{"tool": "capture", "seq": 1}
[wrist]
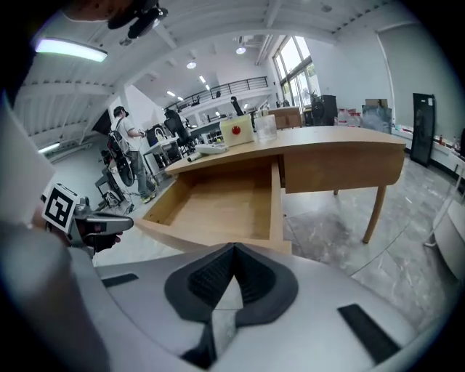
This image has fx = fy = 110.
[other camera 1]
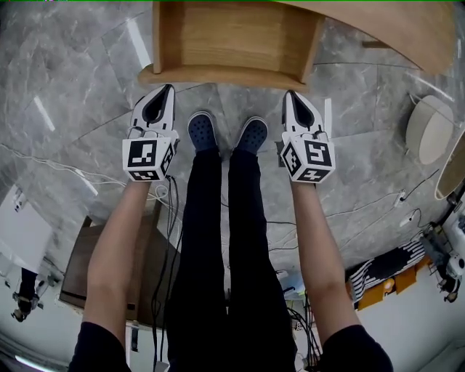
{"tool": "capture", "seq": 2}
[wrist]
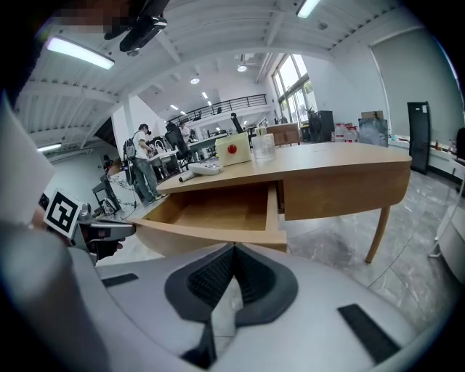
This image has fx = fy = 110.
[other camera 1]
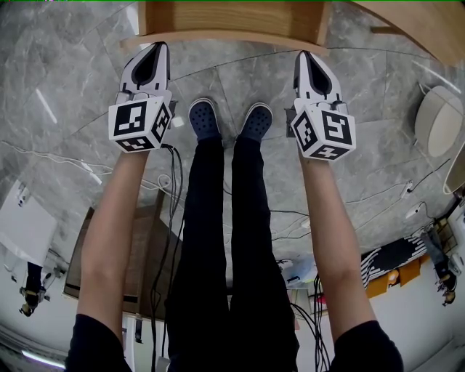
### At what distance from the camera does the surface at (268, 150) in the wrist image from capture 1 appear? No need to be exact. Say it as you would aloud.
twenty-two centimetres

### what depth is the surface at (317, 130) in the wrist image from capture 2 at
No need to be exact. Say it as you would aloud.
two hundred fifty-two centimetres

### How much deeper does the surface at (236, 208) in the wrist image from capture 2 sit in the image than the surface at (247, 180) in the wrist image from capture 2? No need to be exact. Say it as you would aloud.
nine centimetres

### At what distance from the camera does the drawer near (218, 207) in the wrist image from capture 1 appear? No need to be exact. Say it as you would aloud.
twenty-nine centimetres

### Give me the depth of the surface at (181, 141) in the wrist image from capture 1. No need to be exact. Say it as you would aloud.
two hundred twenty-five centimetres

